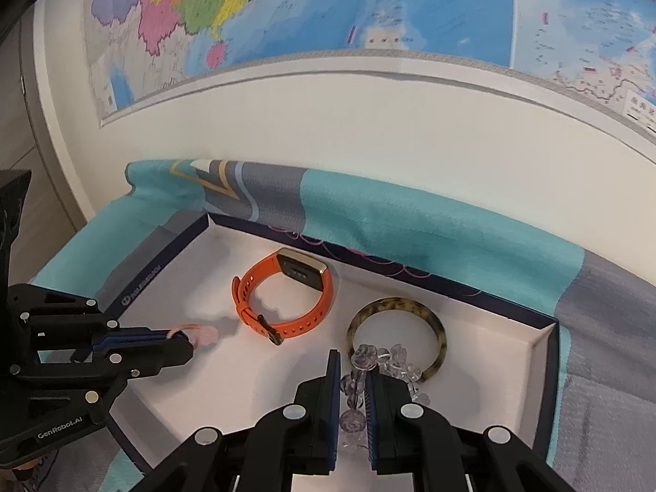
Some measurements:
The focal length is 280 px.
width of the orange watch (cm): 6.5
